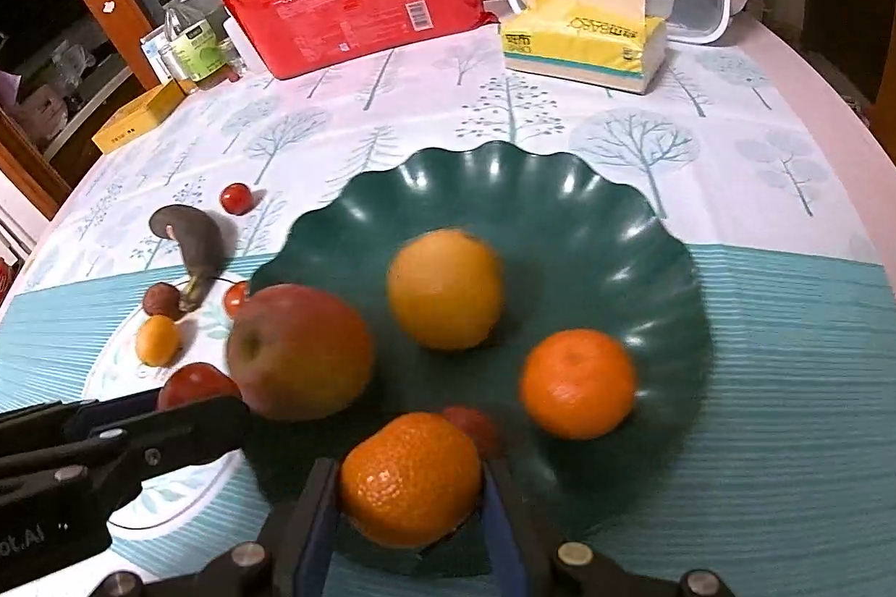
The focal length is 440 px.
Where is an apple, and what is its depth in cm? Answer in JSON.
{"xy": [300, 351], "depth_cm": 17.4}
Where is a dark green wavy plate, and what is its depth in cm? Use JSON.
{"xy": [586, 250], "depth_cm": 21.7}
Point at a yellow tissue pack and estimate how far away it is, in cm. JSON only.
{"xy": [590, 31], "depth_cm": 26.6}
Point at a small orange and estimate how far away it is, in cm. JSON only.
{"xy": [578, 380], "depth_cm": 15.3}
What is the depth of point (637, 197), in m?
0.201
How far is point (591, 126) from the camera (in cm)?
27.9
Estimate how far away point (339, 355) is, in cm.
18.2
